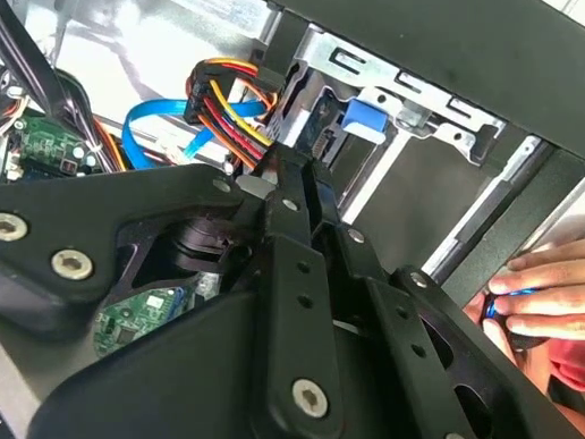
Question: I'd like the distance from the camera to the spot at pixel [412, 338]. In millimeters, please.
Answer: Maybe 88mm.

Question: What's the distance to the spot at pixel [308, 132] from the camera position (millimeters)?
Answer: Depth: 184mm.

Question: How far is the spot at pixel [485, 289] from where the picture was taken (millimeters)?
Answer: It's 432mm away.

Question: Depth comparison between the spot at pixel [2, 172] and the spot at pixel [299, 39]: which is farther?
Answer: That would be the spot at pixel [2, 172].

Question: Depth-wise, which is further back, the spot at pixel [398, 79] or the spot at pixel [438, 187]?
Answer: Probably the spot at pixel [438, 187].

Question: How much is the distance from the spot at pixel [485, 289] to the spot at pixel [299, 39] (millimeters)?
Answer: Around 361mm, point to point.

